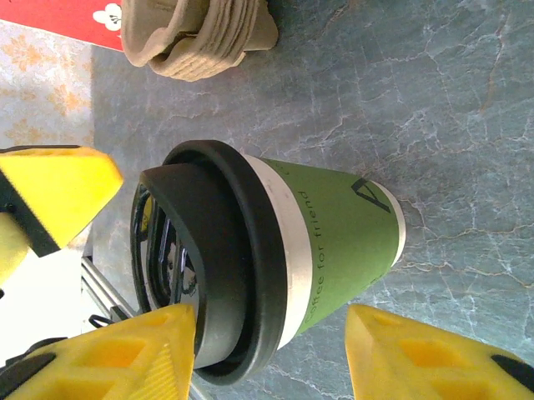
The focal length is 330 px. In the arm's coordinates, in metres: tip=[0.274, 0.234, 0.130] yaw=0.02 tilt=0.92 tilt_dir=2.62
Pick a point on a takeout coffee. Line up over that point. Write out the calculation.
Takeout coffee: pixel (335, 233)
Going straight down, the gripper lands at: (273, 319)
Offset right in the image ≈ -0.004 m
Offset up in the image ≈ 0.021 m
Image right, in the arm's axes = (cos(yaw), sin(yaw)) = (cos(0.02), sin(0.02)) = (1.000, 0.020)
Image up, in the arm's axes = (-sin(yaw), cos(yaw)) = (-0.020, 1.000)
Move = offset right * image right + offset up * image up = -0.004 * (1.000, 0.020) + 0.021 * (-0.020, 1.000) = (-0.004, 0.021) m
Target = tip + move = (0.274, 0.234) + (-0.004, 0.021) = (0.270, 0.255) m
Length of the move = sqrt((-0.004)^2 + 0.021^2) = 0.021 m
Lined up already (within 0.02 m)? 0.021 >= 0.02, so no
